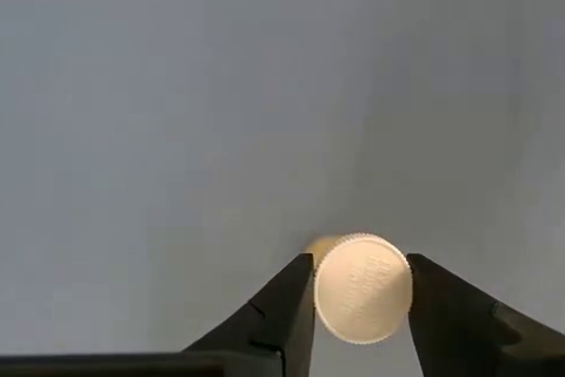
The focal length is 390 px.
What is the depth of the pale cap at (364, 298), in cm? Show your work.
Actual size ≈ 2.7 cm
Edge pixels: (353, 233), (372, 343)
Size in the image = √((372 - 353)² + (343 - 233)²) = 112 px
Depth = focal length × actual size / size in the image = 390 × 2.7 / 112 = 9.4 cm
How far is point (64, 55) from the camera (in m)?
0.150
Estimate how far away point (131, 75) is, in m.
0.150
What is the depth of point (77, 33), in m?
0.150
